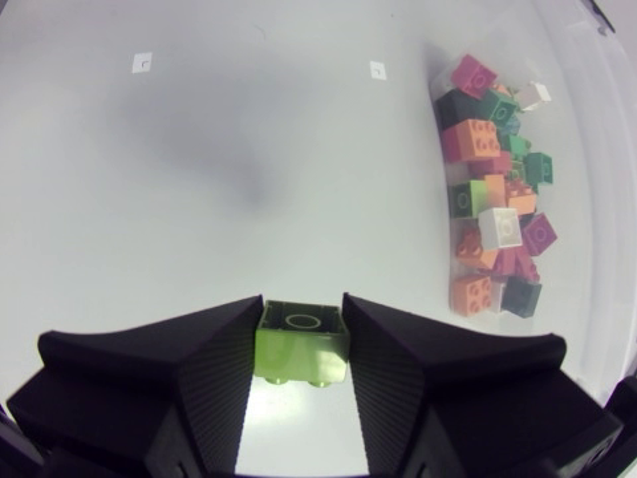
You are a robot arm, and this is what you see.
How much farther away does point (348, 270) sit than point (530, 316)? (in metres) 0.07
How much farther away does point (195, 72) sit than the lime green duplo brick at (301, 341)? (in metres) 0.10
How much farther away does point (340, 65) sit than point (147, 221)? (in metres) 0.04
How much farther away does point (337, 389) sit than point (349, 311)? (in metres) 0.13
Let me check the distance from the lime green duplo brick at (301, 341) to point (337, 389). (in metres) 0.16
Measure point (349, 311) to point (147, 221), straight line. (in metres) 0.15
